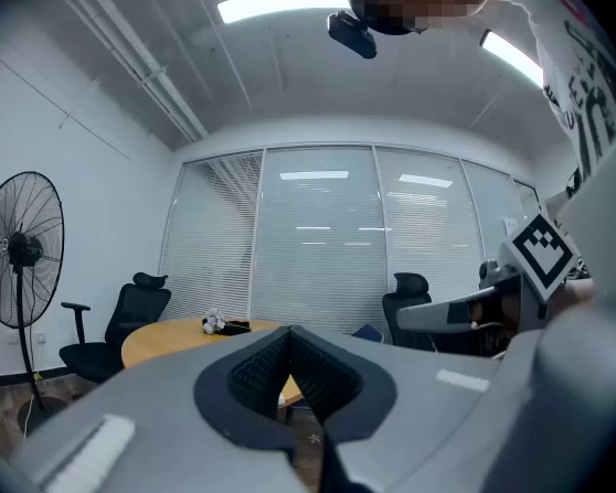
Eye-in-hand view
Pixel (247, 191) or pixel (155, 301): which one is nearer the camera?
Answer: Pixel (155, 301)
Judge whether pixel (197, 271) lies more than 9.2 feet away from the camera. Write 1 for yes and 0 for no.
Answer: 0
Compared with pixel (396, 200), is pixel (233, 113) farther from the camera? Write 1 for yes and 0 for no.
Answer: 1
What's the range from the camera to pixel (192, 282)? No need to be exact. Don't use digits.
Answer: Four feet
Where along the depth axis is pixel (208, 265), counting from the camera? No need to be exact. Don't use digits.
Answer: Four feet
